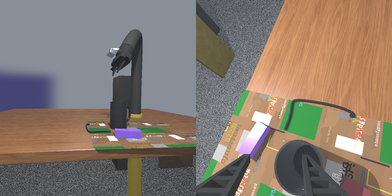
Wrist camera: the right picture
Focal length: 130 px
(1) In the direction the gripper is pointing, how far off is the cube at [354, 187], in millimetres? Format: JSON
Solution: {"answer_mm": 111}
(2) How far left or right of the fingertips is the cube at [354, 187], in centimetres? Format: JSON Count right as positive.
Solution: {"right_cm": 11.2}
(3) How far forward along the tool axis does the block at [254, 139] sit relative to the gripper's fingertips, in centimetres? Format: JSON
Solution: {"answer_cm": 21.0}
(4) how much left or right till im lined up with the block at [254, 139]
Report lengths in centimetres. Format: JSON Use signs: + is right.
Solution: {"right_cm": -8.0}
